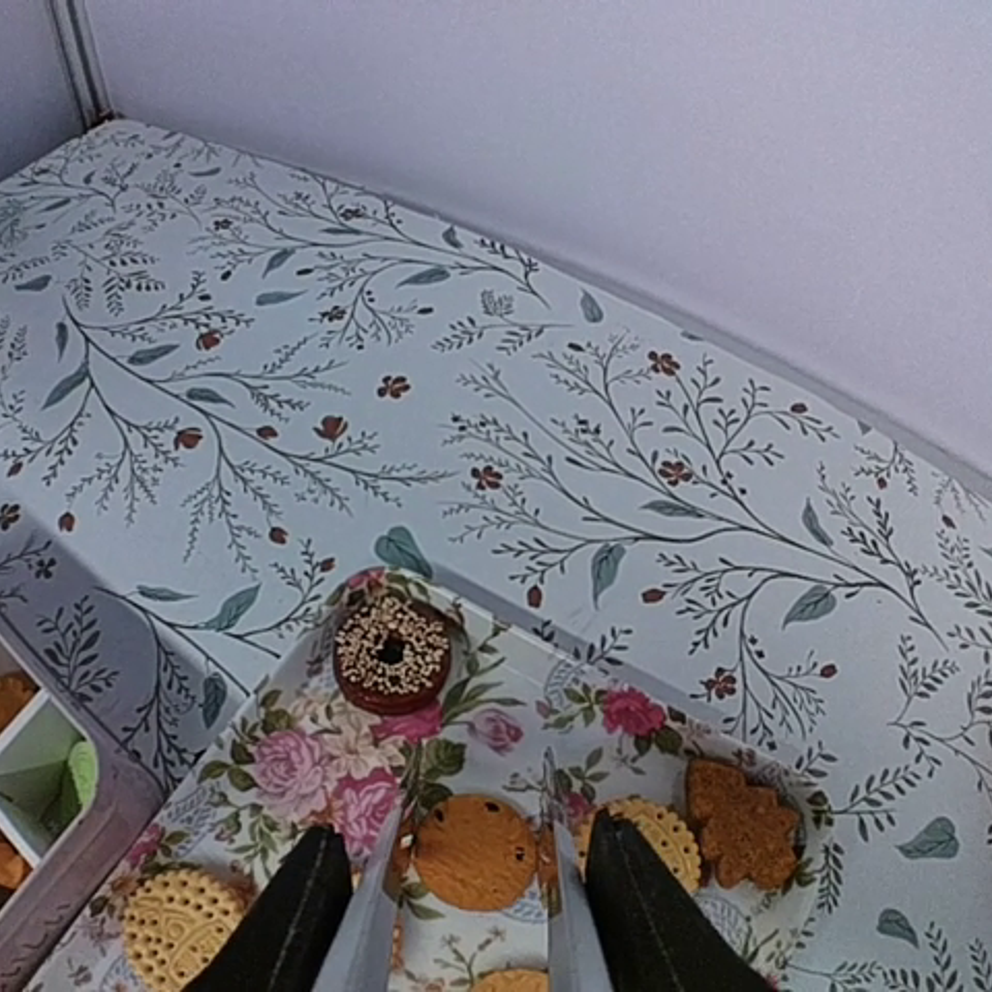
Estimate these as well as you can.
the round tan cookie near [180, 914] offset left or right: 9.6 centimetres to the left
gripper advance to level with the round tan cookie near [180, 914]: 5.5 centimetres
Aim at the round tan cookie near [180, 914] image vertical direction: down
